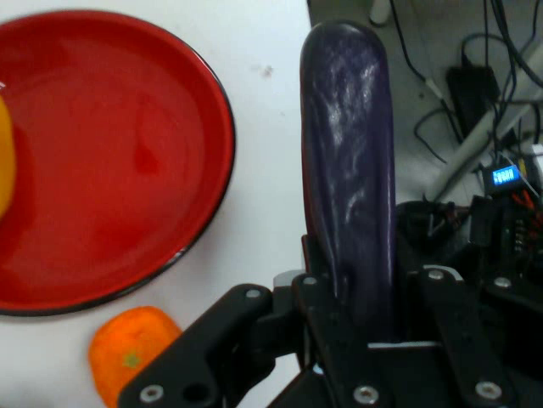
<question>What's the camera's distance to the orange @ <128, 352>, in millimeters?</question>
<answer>About 290 millimeters.</answer>
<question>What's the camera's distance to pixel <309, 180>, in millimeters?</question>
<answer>About 180 millimeters.</answer>
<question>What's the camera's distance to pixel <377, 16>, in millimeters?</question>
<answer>About 1210 millimeters.</answer>
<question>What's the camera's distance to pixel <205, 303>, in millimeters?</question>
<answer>About 355 millimeters.</answer>
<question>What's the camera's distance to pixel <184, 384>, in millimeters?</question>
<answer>About 109 millimeters.</answer>
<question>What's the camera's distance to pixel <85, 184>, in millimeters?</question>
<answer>About 380 millimeters.</answer>
